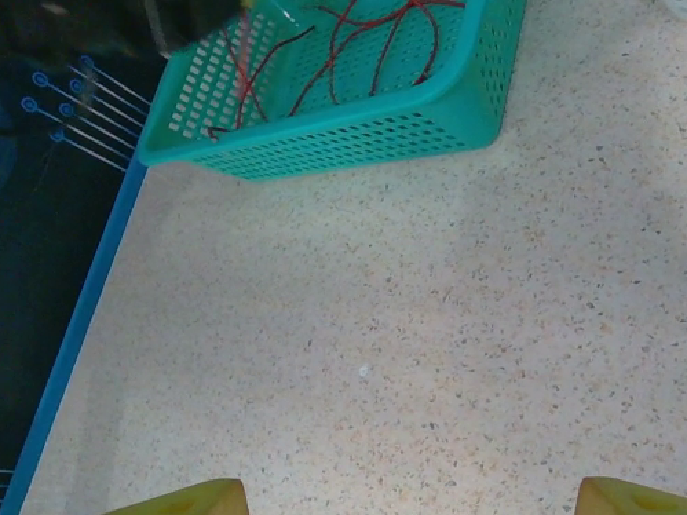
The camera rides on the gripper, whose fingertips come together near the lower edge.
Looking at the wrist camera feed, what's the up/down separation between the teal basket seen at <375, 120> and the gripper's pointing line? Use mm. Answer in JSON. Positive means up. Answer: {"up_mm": 29}
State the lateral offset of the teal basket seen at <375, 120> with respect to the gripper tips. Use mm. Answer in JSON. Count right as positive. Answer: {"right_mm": -19}
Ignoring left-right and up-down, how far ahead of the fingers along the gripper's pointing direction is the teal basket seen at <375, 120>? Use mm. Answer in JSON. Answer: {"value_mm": 273}
